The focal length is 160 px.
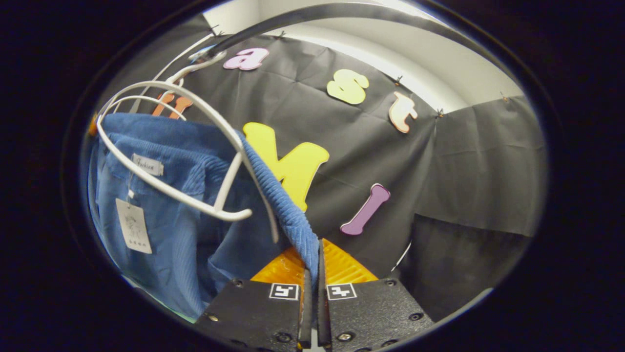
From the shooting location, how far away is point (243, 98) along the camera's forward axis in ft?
1.663

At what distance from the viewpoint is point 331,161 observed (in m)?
0.593

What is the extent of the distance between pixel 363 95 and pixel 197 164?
748 mm

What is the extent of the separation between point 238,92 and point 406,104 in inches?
33.99

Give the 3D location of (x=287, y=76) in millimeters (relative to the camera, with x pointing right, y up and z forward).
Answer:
(-118, 516, 543)

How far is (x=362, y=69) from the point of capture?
0.632m

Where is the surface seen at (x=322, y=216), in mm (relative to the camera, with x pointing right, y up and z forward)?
(33, -165, 598)

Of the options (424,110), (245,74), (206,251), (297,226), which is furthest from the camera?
(424,110)

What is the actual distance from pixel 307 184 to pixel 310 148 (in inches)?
5.82

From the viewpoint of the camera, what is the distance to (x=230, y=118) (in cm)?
50.4

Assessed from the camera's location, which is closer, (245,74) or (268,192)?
(268,192)

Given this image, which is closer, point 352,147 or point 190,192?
point 190,192

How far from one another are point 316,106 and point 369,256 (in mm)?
812

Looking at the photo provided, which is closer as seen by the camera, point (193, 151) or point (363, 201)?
point (193, 151)

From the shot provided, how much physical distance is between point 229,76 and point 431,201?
1181 mm

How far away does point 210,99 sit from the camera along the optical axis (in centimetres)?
47.0

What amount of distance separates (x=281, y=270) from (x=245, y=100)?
651 millimetres

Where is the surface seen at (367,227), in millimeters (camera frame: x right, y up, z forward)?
(239, -244, 646)

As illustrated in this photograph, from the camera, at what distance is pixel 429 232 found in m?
0.563

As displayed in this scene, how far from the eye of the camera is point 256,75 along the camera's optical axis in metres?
0.511

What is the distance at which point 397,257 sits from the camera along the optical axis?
0.702 metres

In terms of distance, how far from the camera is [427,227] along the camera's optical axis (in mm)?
587

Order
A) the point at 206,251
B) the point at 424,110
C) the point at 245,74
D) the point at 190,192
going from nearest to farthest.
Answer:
1. the point at 190,192
2. the point at 206,251
3. the point at 245,74
4. the point at 424,110
